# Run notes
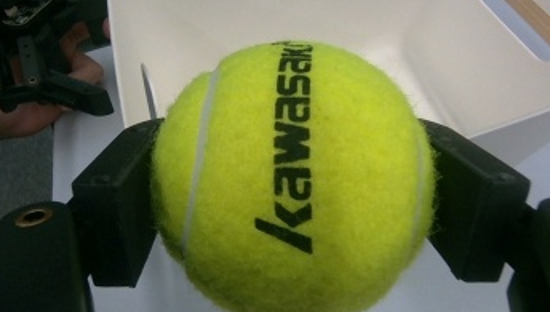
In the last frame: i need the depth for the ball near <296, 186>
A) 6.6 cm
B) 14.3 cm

A) 6.6 cm

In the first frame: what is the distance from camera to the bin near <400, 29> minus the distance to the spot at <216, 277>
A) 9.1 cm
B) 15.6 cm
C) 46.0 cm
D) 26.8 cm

D) 26.8 cm

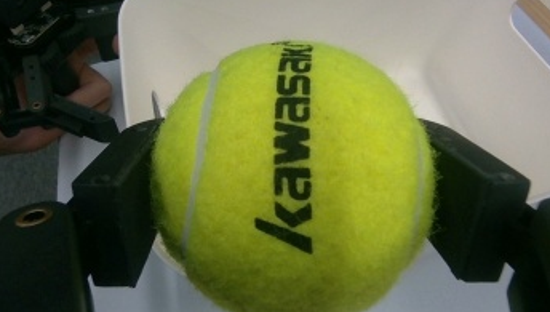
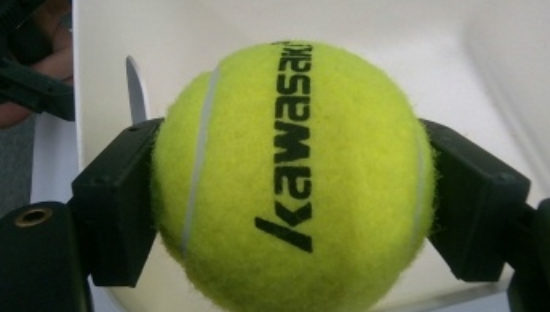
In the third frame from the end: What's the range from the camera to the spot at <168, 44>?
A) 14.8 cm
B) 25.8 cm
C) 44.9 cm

B) 25.8 cm

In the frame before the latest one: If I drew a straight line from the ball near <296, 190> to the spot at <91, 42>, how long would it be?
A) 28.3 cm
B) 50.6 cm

A) 28.3 cm

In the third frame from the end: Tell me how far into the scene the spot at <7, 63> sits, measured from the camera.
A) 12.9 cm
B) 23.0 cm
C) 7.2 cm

B) 23.0 cm

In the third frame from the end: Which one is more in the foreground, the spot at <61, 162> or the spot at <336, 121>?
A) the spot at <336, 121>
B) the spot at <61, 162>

A) the spot at <336, 121>

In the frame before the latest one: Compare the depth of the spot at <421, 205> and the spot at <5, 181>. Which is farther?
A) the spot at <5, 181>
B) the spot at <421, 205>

A) the spot at <5, 181>

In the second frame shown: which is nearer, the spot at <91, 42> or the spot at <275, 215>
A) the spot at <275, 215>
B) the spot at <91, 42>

A) the spot at <275, 215>

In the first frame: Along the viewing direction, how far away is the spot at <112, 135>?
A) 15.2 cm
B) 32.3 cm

B) 32.3 cm

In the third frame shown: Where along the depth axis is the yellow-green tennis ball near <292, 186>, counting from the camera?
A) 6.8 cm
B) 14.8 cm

A) 6.8 cm

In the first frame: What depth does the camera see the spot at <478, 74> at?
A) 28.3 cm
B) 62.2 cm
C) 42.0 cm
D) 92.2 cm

A) 28.3 cm

